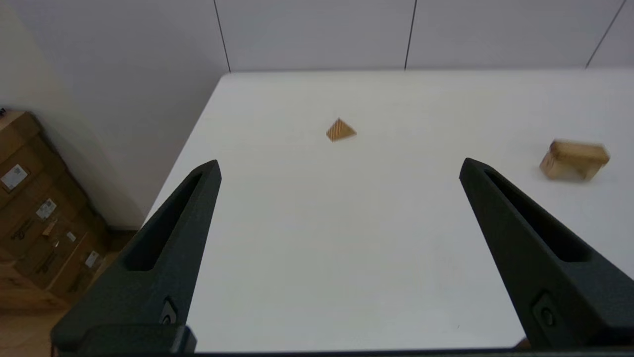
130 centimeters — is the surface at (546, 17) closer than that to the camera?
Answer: yes
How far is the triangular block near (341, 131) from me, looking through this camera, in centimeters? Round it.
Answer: 54 centimeters
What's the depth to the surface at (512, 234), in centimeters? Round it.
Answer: 9 centimeters
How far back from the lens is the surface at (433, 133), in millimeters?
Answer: 542 millimeters
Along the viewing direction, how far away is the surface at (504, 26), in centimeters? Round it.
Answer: 65 centimeters
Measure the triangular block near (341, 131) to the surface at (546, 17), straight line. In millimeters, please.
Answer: 499 millimeters
